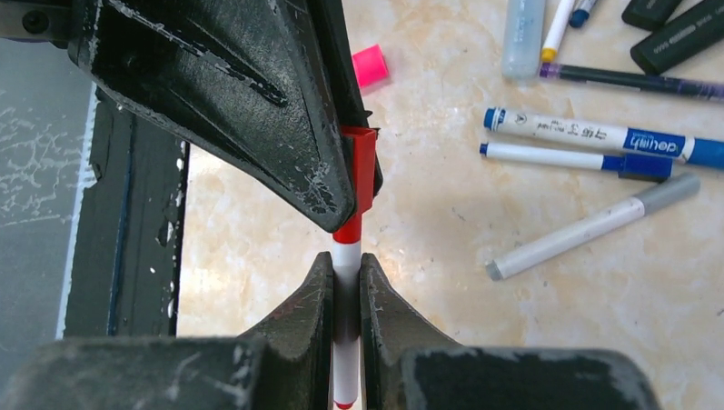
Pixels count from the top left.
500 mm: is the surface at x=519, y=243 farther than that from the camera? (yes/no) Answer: No.
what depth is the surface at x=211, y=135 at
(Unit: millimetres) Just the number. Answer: 109
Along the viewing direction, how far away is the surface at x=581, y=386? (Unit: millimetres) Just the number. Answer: 32
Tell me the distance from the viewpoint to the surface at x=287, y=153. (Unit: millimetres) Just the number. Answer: 104
